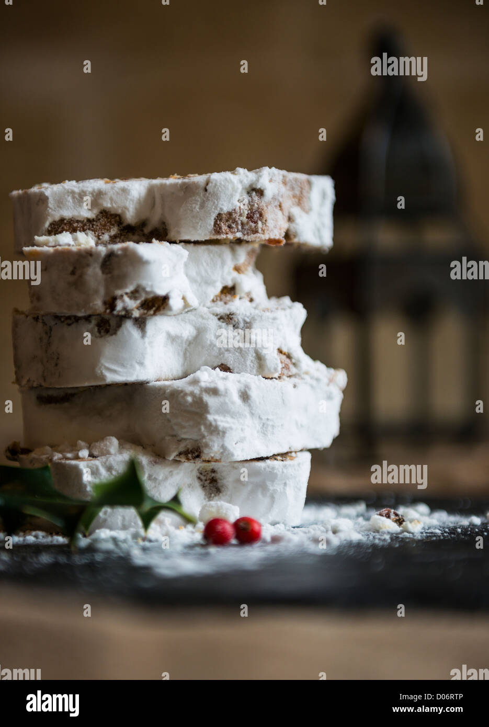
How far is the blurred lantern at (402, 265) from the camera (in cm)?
72.9
